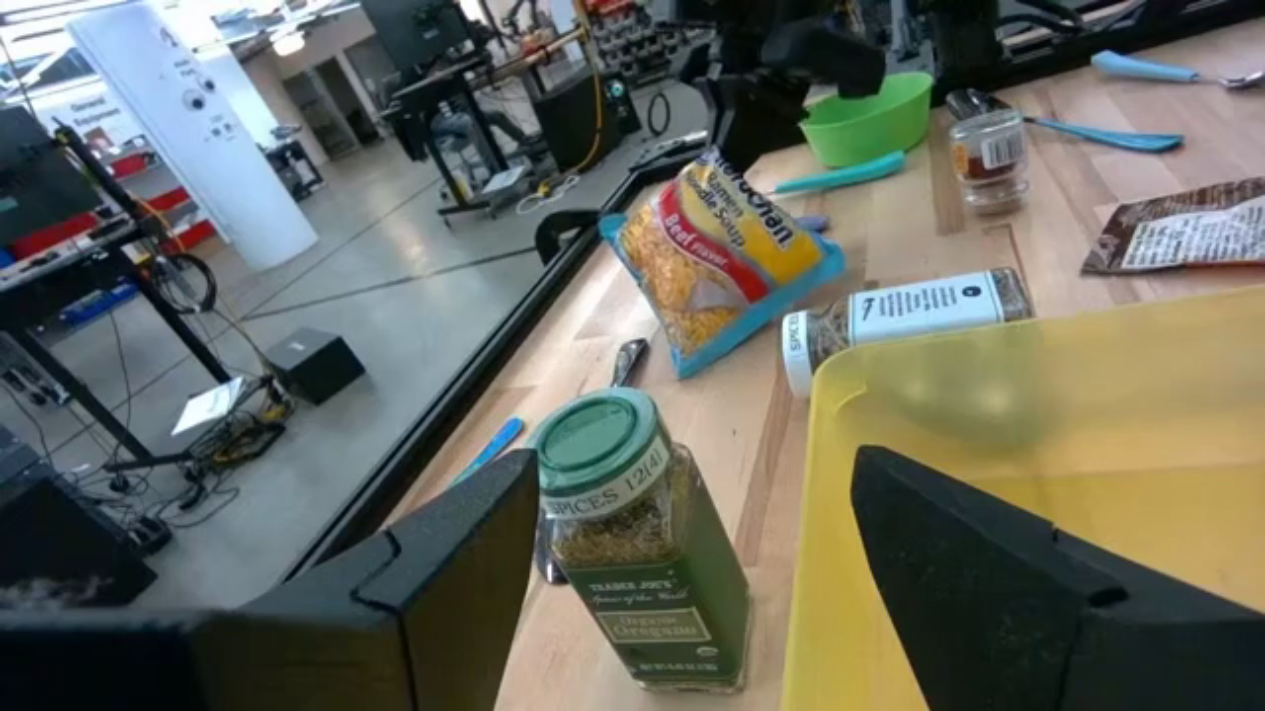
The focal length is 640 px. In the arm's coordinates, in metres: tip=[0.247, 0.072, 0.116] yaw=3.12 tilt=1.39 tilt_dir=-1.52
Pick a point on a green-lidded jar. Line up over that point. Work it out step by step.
Green-lidded jar: pixel (643, 550)
Going straight down, the gripper lands: below the image
Error right in the image: about -0.036 m
Error up in the image: about 0.051 m
Image right, in the arm's axes = (cos(yaw), sin(yaw)) = (cos(3.12), sin(3.12)) = (-1.000, 0.022)
Image up, in the arm's axes = (-sin(yaw), cos(yaw)) = (-0.022, -1.000)
Move = error right * image right + error up * image up = -0.036 * (-1.000, 0.022) + 0.051 * (-0.022, -1.000) = (0.035, -0.052) m
Goal = tip + move = (0.247, 0.072) + (0.035, -0.052) = (0.282, 0.020) m
Length of the move = sqrt(0.035^2 + (-0.052)^2) = 0.063 m
Already lined up (within 0.02 m)? 0.063 >= 0.02, so no
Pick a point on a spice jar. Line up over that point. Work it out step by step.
Spice jar: pixel (973, 299)
Going straight down, the gripper lands: below the image
Error right in the image: about 0.110 m
Error up in the image: about 0.172 m
Image right, in the arm's axes = (cos(yaw), sin(yaw)) = (cos(3.12), sin(3.12)) = (-1.000, 0.022)
Image up, in the arm's axes = (-sin(yaw), cos(yaw)) = (-0.022, -1.000)
Move = error right * image right + error up * image up = 0.110 * (-1.000, 0.022) + 0.172 * (-0.022, -1.000) = (-0.114, -0.170) m
Goal = tip + move = (0.247, 0.072) + (-0.114, -0.170) = (0.133, -0.098) m
Length of the move = sqrt((-0.114)^2 + (-0.170)^2) = 0.205 m
Already lined up (within 0.02 m)? 0.205 >= 0.02, so no
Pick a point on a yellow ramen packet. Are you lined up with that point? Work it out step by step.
Yellow ramen packet: pixel (722, 259)
Going straight down, the gripper lands: below the image
Error right in the image: about 0.009 m
Error up in the image: about 0.293 m
Image right, in the arm's axes = (cos(yaw), sin(yaw)) = (cos(3.12), sin(3.12)) = (-1.000, 0.022)
Image up, in the arm's axes = (-sin(yaw), cos(yaw)) = (-0.022, -1.000)
Move = error right * image right + error up * image up = 0.009 * (-1.000, 0.022) + 0.293 * (-0.022, -1.000) = (-0.015, -0.293) m
Goal = tip + move = (0.247, 0.072) + (-0.015, -0.293) = (0.232, -0.221) m
Length of the move = sqrt((-0.015)^2 + (-0.293)^2) = 0.293 m
Lined up (within 0.02 m)? 0.293 >= 0.02, so no
